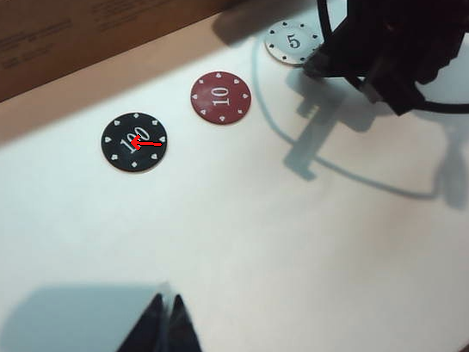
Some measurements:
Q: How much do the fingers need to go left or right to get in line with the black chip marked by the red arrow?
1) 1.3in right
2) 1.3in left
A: 2
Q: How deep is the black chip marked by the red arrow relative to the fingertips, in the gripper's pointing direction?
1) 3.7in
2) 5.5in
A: 2
